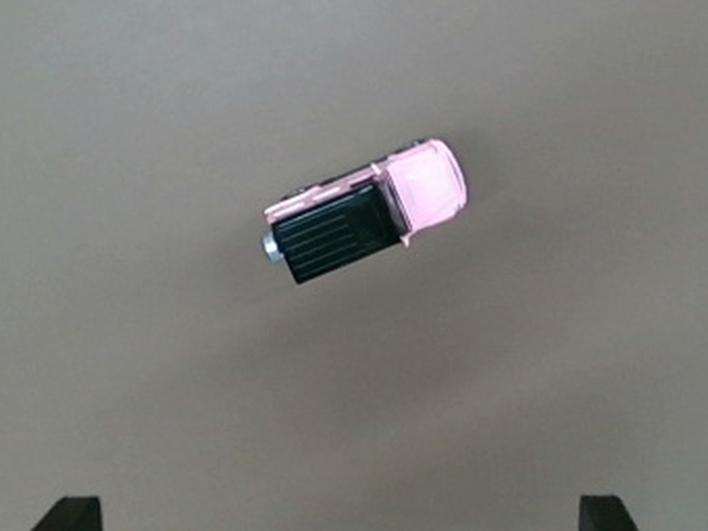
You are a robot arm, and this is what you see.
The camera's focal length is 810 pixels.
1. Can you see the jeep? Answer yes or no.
Yes
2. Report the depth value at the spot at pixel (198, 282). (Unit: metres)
0.552
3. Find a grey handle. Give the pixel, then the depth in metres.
Grey handle not found
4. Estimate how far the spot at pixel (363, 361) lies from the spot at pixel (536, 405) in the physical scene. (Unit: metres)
0.128
